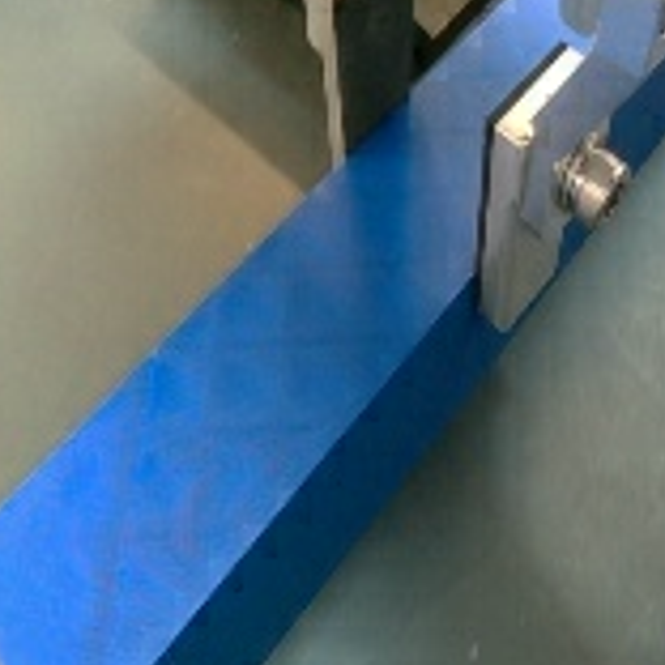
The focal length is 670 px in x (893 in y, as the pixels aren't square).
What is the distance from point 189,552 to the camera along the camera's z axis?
0.361 feet

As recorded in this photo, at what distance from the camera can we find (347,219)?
0.451 ft

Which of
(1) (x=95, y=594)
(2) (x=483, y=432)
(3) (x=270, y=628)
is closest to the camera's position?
(1) (x=95, y=594)

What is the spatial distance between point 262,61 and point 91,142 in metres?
0.056

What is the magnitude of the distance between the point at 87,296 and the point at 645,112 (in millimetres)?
153

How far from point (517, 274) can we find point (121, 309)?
0.356ft

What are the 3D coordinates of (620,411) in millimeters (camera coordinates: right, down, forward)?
(69, 14, 153)

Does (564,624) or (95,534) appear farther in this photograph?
(564,624)

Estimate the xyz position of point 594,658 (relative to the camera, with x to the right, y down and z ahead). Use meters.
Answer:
(0.054, 0.050, 0.130)

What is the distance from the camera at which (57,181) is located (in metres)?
0.207

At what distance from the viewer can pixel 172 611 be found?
0.347ft

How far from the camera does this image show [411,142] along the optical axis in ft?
0.477

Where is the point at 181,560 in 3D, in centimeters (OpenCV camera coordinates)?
(-2.4, 2.8, 11.0)

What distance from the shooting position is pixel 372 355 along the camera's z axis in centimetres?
12.3

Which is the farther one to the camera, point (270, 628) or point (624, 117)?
point (624, 117)

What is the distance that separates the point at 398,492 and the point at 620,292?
72 mm

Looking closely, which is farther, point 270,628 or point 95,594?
point 270,628

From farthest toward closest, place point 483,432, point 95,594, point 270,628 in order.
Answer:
point 483,432
point 270,628
point 95,594

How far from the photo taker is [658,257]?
17.1cm

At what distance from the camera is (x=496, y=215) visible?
0.380 ft

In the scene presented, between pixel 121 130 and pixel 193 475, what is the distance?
124 mm

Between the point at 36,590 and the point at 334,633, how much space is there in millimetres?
59

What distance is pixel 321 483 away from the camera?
0.120 m
